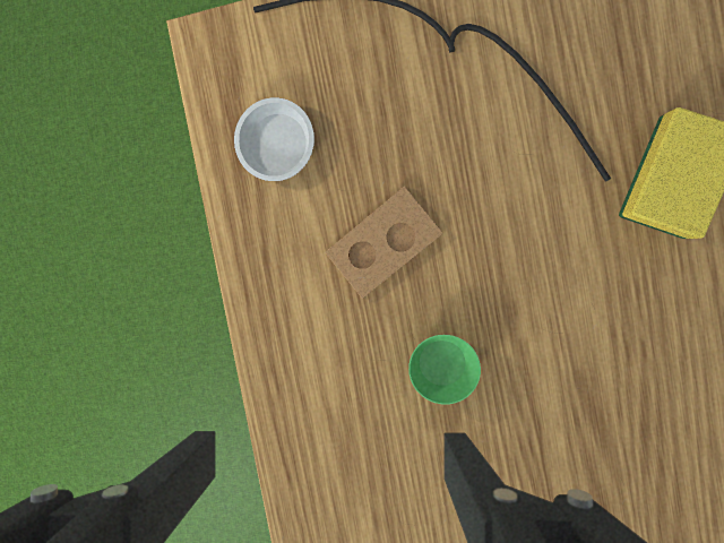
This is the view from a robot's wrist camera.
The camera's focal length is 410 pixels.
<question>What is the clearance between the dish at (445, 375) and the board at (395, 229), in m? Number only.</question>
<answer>0.07</answer>
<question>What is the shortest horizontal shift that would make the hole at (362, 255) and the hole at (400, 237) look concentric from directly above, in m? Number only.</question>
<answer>0.04</answer>
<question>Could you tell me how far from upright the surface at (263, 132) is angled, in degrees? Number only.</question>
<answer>90</answer>
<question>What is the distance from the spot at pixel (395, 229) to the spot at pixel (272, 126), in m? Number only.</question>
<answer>0.16</answer>
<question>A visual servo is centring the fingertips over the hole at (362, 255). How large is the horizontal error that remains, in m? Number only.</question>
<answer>0.06</answer>
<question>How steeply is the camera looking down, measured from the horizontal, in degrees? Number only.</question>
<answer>83</answer>
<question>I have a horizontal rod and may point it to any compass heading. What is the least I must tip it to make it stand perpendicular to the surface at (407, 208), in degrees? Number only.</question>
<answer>90</answer>
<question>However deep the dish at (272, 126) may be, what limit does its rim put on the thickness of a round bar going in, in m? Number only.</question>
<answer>0.07</answer>
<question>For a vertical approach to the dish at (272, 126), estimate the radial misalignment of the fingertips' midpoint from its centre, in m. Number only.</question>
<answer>0.19</answer>
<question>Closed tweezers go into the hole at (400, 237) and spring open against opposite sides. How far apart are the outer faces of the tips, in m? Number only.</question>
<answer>0.03</answer>
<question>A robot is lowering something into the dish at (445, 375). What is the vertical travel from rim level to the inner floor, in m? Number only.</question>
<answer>0.02</answer>
